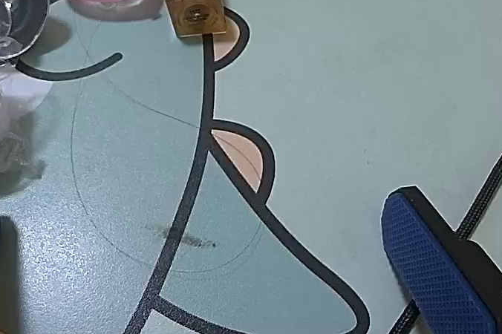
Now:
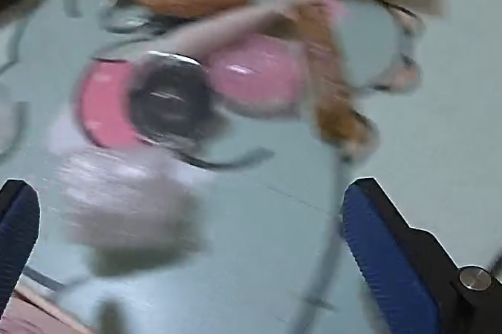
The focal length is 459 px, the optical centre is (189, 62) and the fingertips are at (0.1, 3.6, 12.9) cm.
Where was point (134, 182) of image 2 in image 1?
out of view
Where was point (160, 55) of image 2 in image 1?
out of view
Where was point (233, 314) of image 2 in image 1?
[78, 254]
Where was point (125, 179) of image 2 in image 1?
out of view
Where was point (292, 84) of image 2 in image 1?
out of view
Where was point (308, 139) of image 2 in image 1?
[169, 41]
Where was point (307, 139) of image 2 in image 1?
[168, 41]
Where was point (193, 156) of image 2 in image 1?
[33, 66]
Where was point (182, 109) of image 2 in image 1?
[16, 11]
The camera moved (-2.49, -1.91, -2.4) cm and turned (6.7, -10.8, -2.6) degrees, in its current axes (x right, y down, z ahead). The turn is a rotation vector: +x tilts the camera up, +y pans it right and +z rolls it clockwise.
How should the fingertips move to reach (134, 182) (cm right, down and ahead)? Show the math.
Match in image 1: out of view, so can't triangulate
Depth by eye ~ 13.9 cm
Right of the camera ~ -1.7 cm
Down from the camera ~ 3.8 cm
Offset = (right, down, depth) - fingertips = (-1.7, 3.8, 13.9) - (0.1, 3.6, 12.9) = (-1.8, 0.2, 1.0) cm
Would closing now pinch that exact spot? maybe
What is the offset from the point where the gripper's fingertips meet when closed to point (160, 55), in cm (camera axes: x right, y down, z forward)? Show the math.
Match in image 1: out of view, so can't triangulate
Depth by eye ~ 18.8 cm
Right of the camera = (x - centre x) * depth / focal length = (160 - 189) * 18.8 / 459 = -1.2 cm
Down from the camera = (y - centre y) * depth / focal length = (55 - 62) * 18.8 / 459 = -0.3 cm
Offset = (right, down, depth) - fingertips = (-1.2, -0.3, 18.8) - (0.1, 3.6, 12.9) = (-1.3, -3.9, 5.9) cm
Would closing now pinch that exact spot? no
